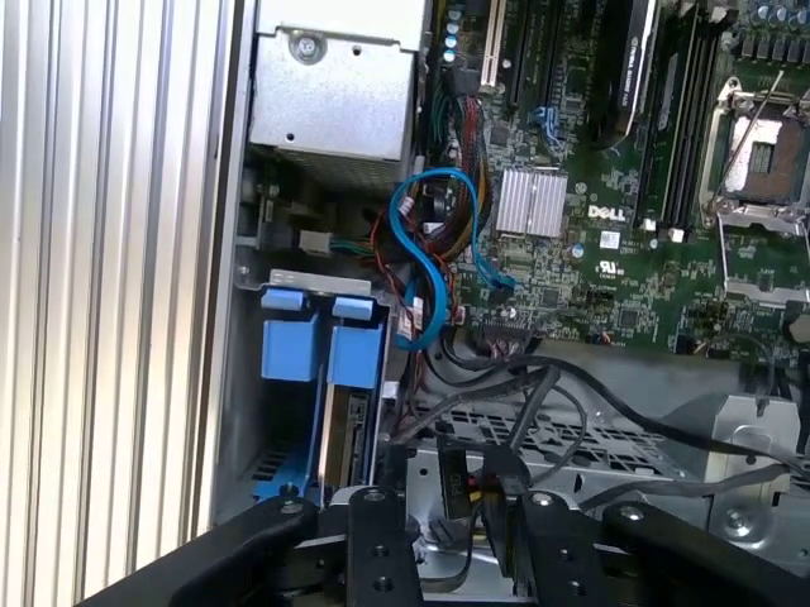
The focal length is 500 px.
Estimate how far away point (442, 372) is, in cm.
36.5
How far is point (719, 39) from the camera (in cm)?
32.4
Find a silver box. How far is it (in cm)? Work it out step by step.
Location: (333, 106)
Edges: (255, 86), (413, 96)
Apparent size = √((413 - 255)² + (96 - 86)²) = 158 px
Real size ≈ 6.3 cm
Depth = focal length × real size / apparent size = 500 × 6.3 / 158 = 19.9 cm
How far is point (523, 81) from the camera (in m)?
0.330
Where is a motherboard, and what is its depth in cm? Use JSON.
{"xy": [662, 240], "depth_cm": 34.5}
